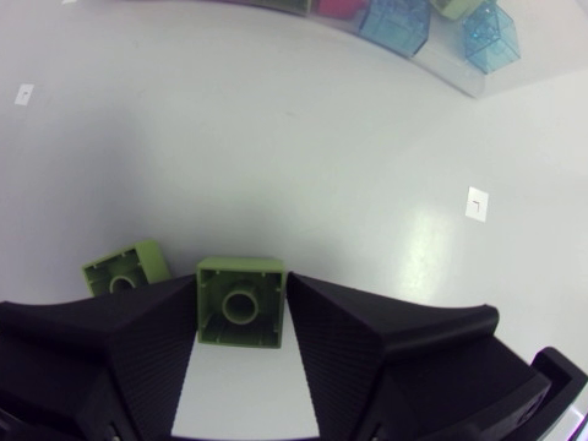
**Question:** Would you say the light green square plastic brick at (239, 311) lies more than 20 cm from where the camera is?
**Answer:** nope

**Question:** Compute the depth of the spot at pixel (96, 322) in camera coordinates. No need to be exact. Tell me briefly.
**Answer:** Its depth is about 5 cm.

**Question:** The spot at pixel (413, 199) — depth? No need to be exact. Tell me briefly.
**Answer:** About 12 cm.

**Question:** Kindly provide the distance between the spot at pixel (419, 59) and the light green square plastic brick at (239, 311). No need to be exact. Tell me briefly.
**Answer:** Looks like 15 cm.

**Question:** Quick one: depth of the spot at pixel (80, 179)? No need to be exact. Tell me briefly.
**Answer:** Close to 11 cm.

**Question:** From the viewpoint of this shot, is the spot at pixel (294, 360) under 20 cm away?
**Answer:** yep

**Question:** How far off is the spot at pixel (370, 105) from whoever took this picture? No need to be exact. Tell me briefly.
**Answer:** 12 cm.

